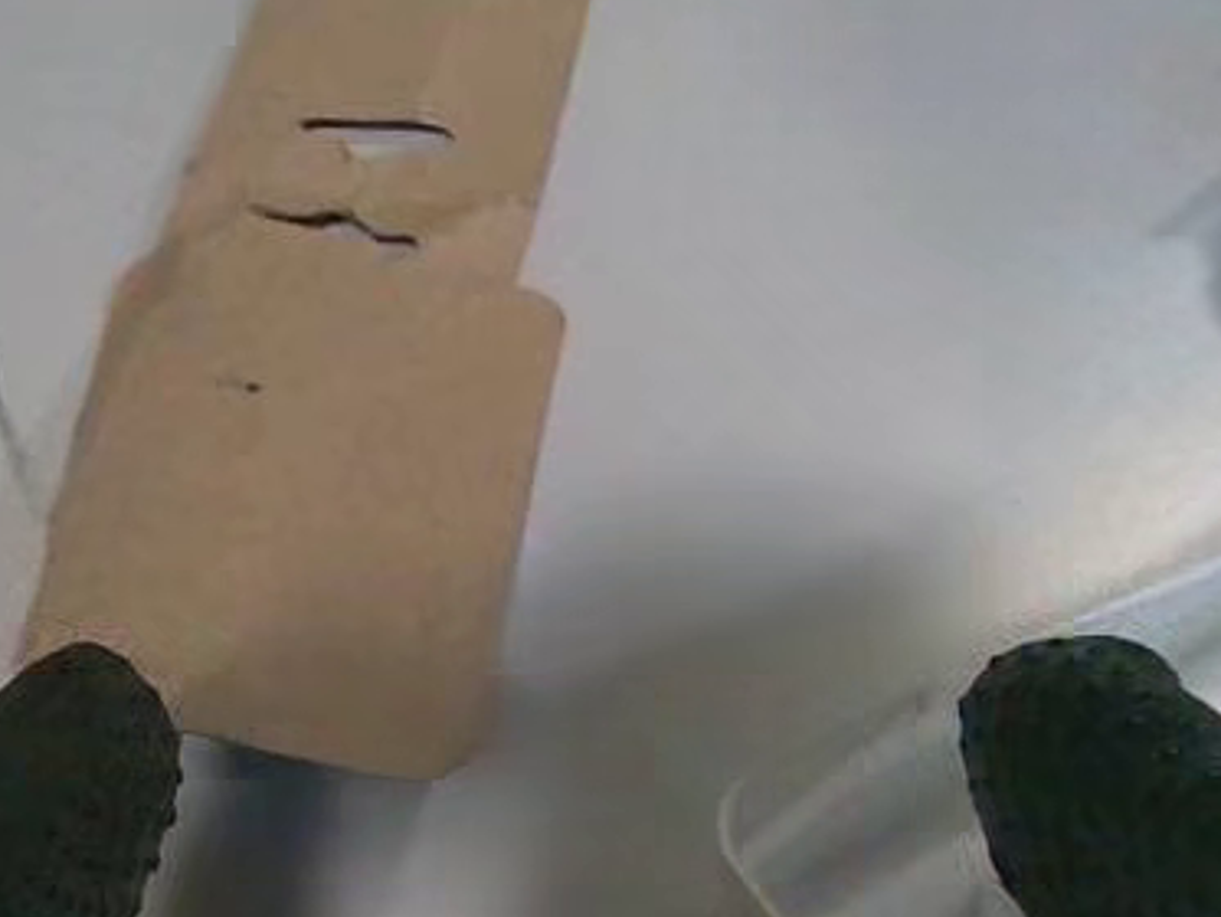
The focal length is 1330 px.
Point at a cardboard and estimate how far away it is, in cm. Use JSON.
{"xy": [289, 515], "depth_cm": 16.5}
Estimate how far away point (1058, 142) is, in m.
0.183
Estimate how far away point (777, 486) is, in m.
0.162
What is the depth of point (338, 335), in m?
0.182
